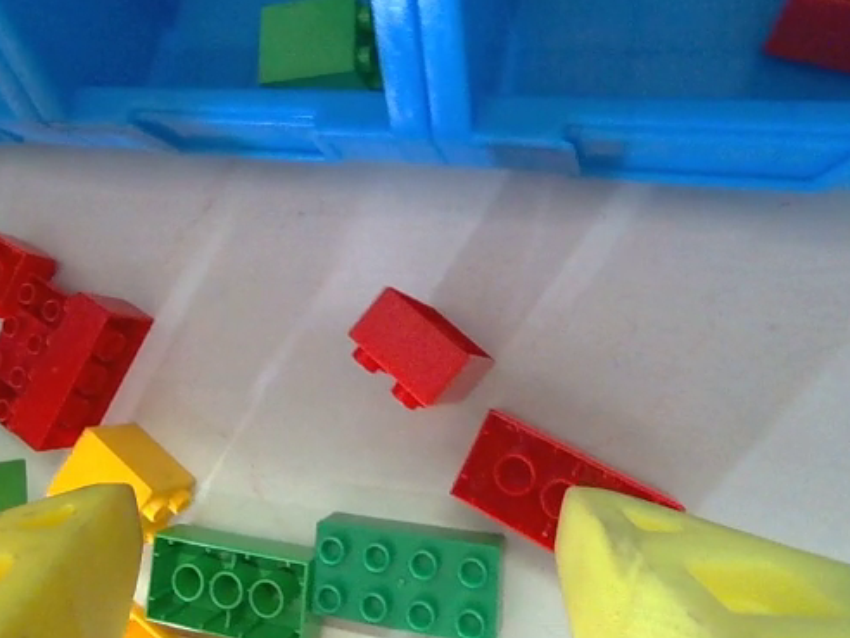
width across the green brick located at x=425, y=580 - 33 millimeters
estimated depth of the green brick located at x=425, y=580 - 220 millimeters
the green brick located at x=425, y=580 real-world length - 62 millimeters
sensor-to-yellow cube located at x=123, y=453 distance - 261 millimeters
